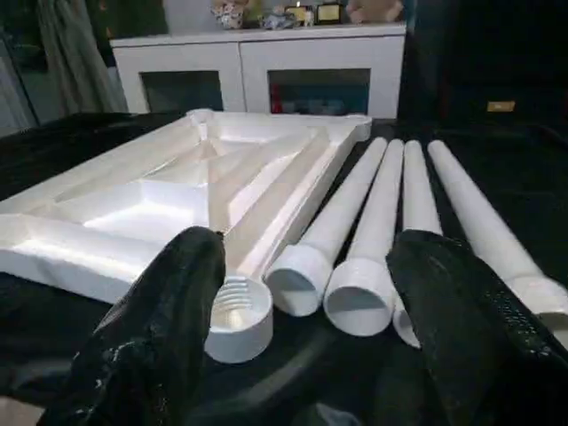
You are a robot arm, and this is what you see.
Query: camera to the surface at column 431, row 322 longer than camera to the surface at column 354, row 43? Return a boolean.
Result: false
Query: What distance separates the surface at column 412, row 292 from the camera?
Result: 90 millimeters
Query: At what distance from the camera does the surface at column 453, row 31 appear?
Result: 761 millimeters
Query: I'm wondering how far the surface at column 354, row 43 is from the surface at column 319, row 197.
Result: 522 millimeters
Query: From the camera, how far is the surface at column 30, row 239?
Result: 375 millimeters
Query: Can you see whether the surface at column 319, row 197 or the surface at column 459, row 38 is farther from the camera?
Result: the surface at column 459, row 38
Query: How far would I have to move to get from the surface at column 453, row 31 to the surface at column 459, row 38 in a straight line?
Result: 21 millimeters
